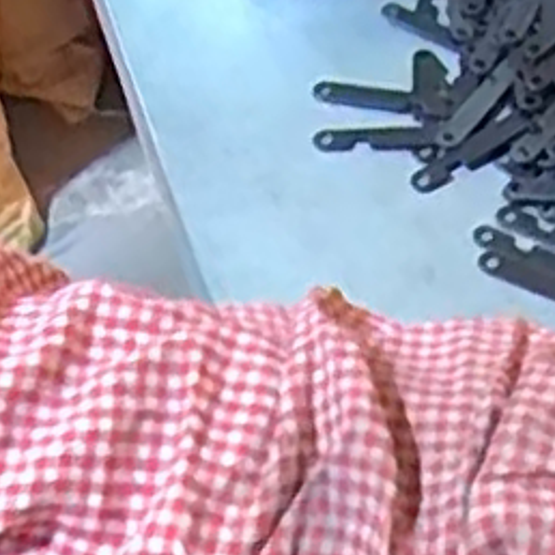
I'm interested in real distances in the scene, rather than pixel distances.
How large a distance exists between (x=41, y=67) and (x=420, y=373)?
1327 millimetres

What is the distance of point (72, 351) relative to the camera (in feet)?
0.93

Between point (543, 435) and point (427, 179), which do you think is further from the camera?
point (427, 179)

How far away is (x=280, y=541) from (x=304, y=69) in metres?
0.22

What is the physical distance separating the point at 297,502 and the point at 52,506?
5.1 centimetres

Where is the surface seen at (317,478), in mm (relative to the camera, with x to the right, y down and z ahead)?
(9, 43, 268)

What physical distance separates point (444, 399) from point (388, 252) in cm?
11.9

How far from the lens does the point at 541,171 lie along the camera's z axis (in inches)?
16.02

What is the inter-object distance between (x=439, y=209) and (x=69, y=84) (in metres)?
1.22

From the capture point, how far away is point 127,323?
290 mm

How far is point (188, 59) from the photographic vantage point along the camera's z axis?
45.8 cm

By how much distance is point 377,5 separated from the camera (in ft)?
1.53

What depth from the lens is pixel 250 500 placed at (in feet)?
0.87

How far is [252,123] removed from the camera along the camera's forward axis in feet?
1.43

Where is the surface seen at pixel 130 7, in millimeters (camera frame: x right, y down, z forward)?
(-57, -105, 477)

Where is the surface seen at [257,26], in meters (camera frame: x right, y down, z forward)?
(-0.008, -0.094, 0.462)

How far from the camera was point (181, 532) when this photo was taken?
0.26m

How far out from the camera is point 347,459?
26.4 centimetres

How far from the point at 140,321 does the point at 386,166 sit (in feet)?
0.50

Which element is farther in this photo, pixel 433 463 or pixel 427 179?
pixel 427 179
